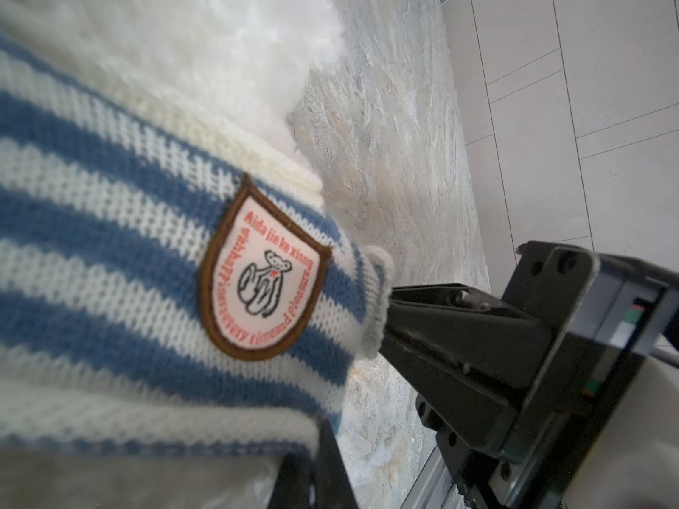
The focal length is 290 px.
Query: What's the range from the camera to the blue-and-white striped shirt at x=94, y=247?
Result: about 46 mm
Query: What distance is point x=617, y=324 from the camera at?
Result: about 93 mm
Query: If you measured from the camera, would point x=311, y=437 or point x=416, y=295 be closer?
Result: point x=311, y=437
Query: Is the camera more than 300 mm away from point x=619, y=37?
Result: yep
Query: Could you estimate how far point x=460, y=191 is from the camera?
Result: about 564 mm
Query: If I'm looking through this camera, how far away is point x=270, y=201?
Result: about 80 mm
Query: What's the distance from my viewpoint to point x=544, y=332?
Result: about 96 mm
Query: What distance separates point x=544, y=332 from the blue-and-white striped shirt at x=94, y=247?
Result: about 121 mm
